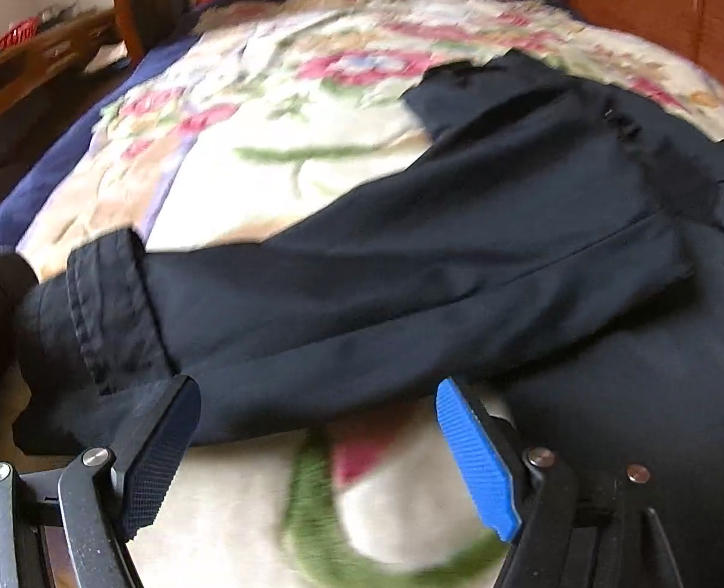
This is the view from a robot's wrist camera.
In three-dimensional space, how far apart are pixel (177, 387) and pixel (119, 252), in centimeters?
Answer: 8.6
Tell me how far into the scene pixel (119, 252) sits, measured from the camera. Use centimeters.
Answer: 13.9
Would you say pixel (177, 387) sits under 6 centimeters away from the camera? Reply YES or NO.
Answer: NO.
